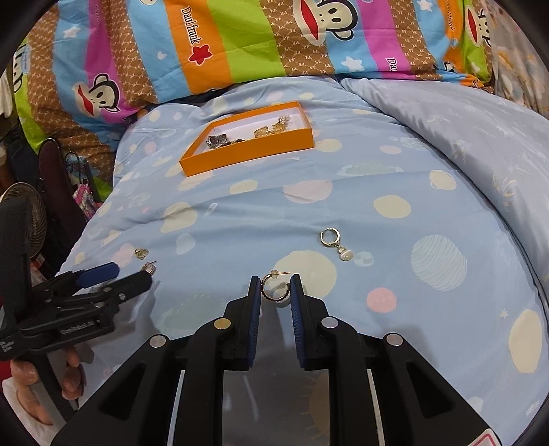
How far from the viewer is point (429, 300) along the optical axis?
0.348ft

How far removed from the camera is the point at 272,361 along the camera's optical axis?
10.9 centimetres

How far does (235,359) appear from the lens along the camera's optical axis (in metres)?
0.063

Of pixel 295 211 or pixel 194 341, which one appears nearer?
pixel 194 341

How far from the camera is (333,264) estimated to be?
14.6 cm

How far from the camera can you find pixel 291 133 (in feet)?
0.886

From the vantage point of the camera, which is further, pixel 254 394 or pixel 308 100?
pixel 308 100

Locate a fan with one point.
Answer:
[37,220]

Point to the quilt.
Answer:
[463,120]

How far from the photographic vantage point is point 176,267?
0.180m

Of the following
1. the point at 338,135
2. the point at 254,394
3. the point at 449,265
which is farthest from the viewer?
the point at 338,135

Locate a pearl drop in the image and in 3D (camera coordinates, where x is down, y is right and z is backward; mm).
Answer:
[345,255], at (18, 51, -148)

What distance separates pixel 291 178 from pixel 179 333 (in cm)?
19.0

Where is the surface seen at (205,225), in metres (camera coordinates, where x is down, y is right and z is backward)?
(-0.006, -0.072, -0.210)

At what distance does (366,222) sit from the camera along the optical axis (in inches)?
6.42

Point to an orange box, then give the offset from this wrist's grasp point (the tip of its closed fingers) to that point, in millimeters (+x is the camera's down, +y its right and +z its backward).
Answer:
(250, 154), offset (-146, -37, -161)

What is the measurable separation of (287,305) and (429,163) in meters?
0.232

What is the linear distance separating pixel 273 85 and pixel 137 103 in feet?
1.539

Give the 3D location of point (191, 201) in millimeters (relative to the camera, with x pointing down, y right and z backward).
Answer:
(-36, -104, -249)

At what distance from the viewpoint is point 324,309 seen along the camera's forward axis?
0.089 m

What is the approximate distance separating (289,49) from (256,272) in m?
0.613
